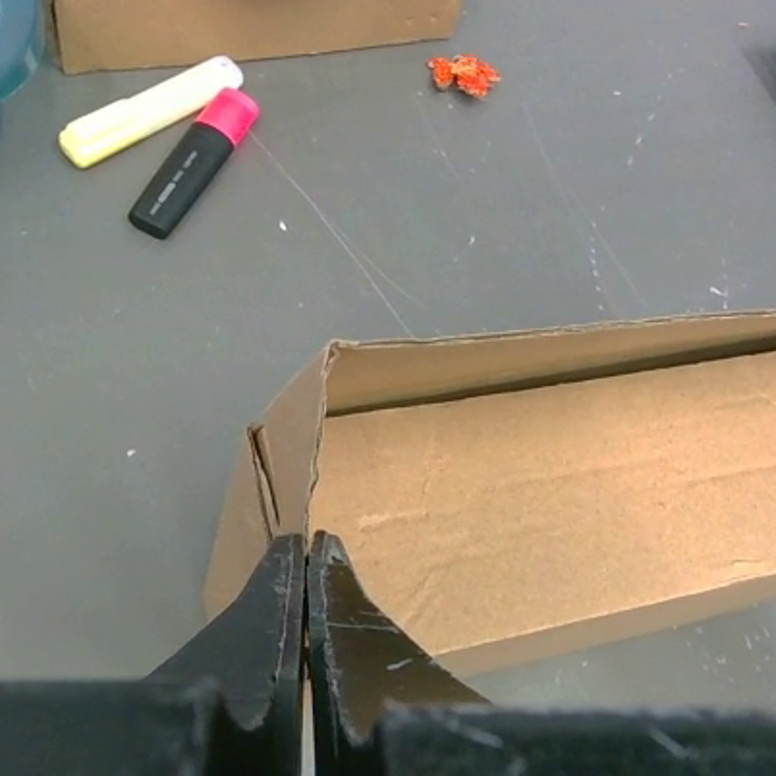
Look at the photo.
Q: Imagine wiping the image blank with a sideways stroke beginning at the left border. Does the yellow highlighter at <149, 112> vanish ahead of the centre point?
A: Yes.
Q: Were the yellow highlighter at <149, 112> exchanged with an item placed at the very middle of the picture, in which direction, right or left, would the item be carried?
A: Left.
